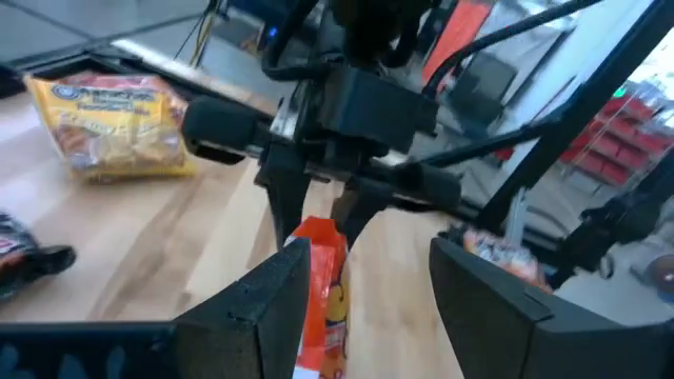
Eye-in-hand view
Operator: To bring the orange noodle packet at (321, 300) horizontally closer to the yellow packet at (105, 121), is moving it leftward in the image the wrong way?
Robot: no
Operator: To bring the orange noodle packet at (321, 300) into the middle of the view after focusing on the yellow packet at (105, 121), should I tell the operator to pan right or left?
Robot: right
